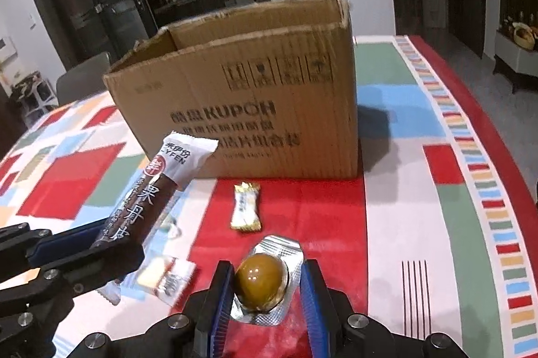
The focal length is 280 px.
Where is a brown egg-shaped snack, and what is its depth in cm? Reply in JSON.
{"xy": [263, 280], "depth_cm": 11.6}
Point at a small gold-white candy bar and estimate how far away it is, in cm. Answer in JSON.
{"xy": [247, 209], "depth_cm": 25.8}
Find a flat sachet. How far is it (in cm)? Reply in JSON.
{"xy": [165, 275], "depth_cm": 23.0}
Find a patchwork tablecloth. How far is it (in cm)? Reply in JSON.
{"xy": [460, 197], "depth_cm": 21.9}
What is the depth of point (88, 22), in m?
1.392
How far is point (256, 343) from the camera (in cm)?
18.2
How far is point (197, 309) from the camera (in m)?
0.089
